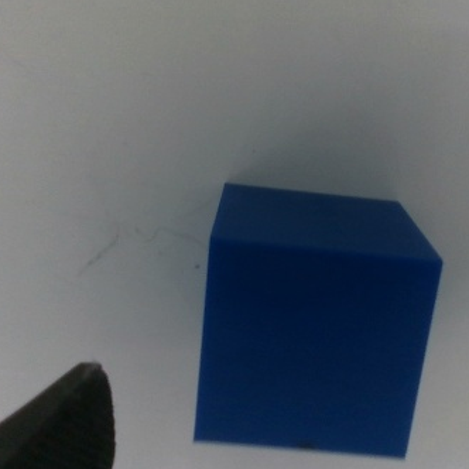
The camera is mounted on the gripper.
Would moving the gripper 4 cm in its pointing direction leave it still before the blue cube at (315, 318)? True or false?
False.
